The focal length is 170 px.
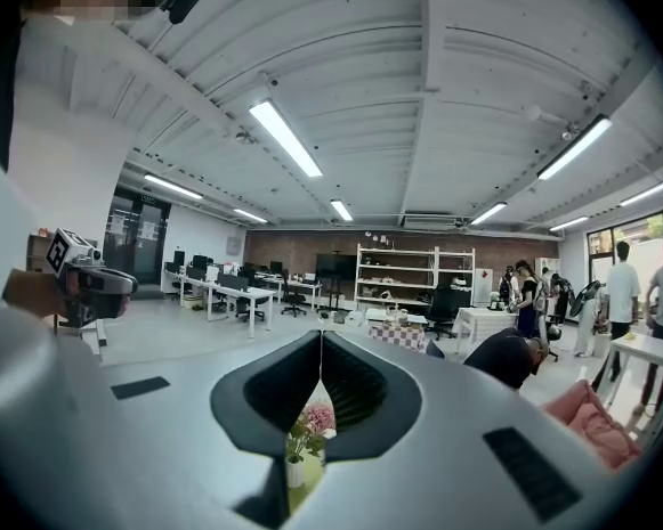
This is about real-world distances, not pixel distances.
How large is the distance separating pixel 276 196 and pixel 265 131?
2.163 meters

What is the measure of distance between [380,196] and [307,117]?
7.657 feet

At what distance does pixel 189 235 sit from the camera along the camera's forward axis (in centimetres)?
427.7

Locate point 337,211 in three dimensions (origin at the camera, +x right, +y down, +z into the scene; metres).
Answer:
(0.158, -1.425, 4.441)

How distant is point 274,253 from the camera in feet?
18.054

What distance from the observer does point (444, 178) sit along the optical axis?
2406 mm

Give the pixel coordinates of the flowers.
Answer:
(308, 424)

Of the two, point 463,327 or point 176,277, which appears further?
point 176,277

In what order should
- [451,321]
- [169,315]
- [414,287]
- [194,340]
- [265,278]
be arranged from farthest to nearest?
[265,278]
[414,287]
[451,321]
[169,315]
[194,340]

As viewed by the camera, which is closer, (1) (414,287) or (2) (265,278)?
(1) (414,287)

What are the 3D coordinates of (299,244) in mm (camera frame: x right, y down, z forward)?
(-1014, -647, 5367)

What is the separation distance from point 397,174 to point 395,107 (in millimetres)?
1356

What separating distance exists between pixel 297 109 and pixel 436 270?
426.5cm

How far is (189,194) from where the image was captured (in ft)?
8.509

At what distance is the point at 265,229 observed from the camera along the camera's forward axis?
554.7cm

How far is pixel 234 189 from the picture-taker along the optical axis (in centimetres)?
344.0

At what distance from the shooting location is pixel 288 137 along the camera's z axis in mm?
1321

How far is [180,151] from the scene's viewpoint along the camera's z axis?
183.2 cm
